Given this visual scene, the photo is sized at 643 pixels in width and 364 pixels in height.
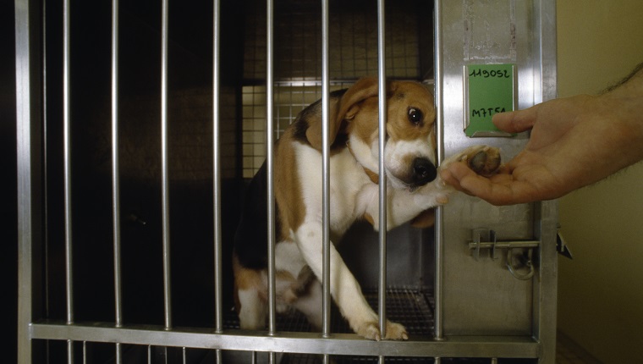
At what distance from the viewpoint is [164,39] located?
868mm

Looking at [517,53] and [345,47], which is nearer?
[517,53]

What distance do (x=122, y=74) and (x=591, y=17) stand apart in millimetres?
1658

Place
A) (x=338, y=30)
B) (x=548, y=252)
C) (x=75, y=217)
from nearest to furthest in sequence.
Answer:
(x=548, y=252) < (x=75, y=217) < (x=338, y=30)

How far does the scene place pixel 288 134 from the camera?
3.94ft

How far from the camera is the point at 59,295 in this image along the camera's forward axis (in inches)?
37.2

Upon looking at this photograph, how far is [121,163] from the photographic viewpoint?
3.37 ft

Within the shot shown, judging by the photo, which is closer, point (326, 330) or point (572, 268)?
point (326, 330)

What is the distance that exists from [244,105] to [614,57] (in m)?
1.42

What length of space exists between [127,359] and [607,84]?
1794mm

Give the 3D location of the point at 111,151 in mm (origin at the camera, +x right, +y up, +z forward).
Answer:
(-581, 83, 1054)

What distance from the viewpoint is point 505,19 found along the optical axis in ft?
2.66

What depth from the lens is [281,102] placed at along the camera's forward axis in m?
1.66

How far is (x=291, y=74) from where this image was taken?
1624 millimetres

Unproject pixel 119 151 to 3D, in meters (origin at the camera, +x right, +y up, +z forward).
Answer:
(-0.54, 0.08, 1.02)

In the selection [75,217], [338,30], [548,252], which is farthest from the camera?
[338,30]

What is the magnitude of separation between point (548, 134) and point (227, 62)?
1.21 m

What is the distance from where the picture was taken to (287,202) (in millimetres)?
1124

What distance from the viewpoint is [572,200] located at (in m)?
1.55

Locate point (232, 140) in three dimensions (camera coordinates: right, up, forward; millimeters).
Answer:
(-380, 178, 1621)

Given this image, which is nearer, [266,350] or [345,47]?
[266,350]

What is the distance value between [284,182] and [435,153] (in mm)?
439

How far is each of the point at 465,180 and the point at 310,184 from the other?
0.48m
